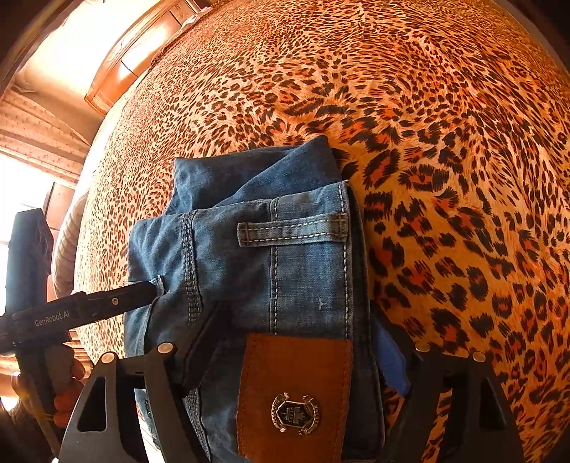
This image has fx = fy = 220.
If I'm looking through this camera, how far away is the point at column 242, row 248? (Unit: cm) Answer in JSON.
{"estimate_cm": 11.6}
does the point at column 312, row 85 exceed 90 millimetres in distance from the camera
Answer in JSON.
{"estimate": true}
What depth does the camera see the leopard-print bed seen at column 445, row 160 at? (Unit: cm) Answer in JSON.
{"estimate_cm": 10.9}
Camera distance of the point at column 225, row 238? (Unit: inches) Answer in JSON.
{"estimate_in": 4.6}
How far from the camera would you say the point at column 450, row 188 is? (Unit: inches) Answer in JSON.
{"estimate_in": 4.2}
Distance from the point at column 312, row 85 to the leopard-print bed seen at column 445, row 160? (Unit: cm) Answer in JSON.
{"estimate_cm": 13.0}
